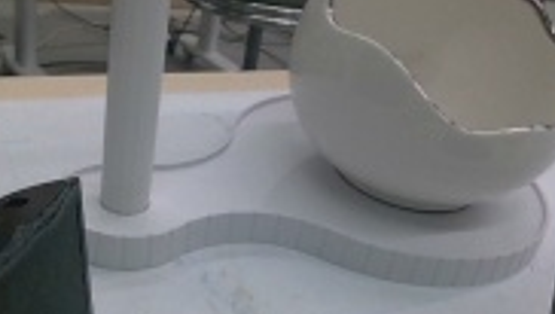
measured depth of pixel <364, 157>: 29 centimetres
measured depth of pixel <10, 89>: 39 centimetres
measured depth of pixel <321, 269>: 28 centimetres
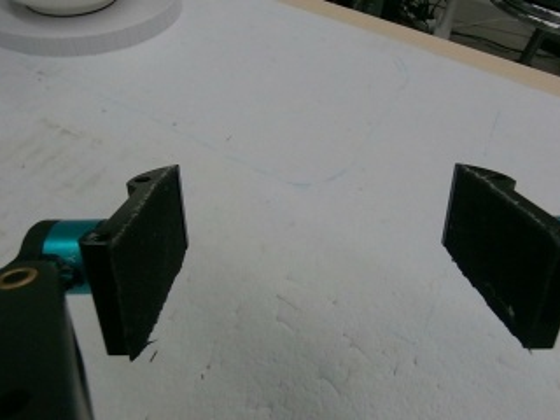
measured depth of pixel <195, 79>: 28 centimetres
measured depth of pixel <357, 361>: 16 centimetres
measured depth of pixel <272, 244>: 19 centimetres
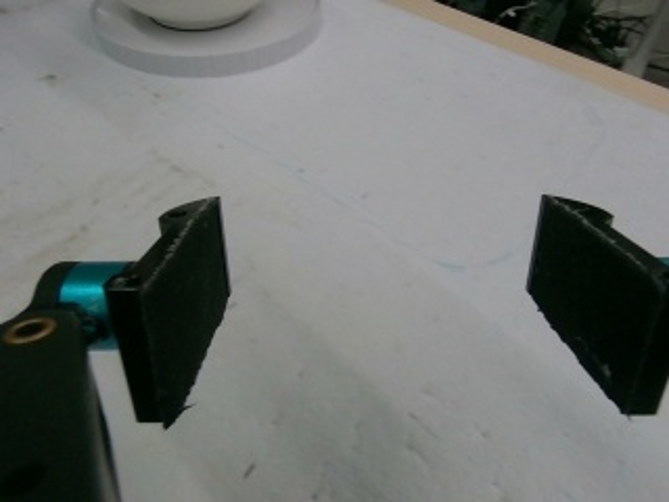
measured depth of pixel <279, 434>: 16 centimetres
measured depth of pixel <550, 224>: 10 centimetres
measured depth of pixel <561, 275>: 10 centimetres
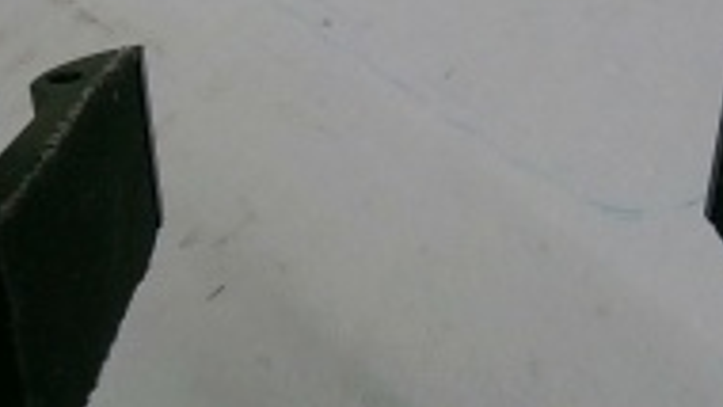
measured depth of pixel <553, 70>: 23 centimetres
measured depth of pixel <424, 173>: 20 centimetres
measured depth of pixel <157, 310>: 18 centimetres
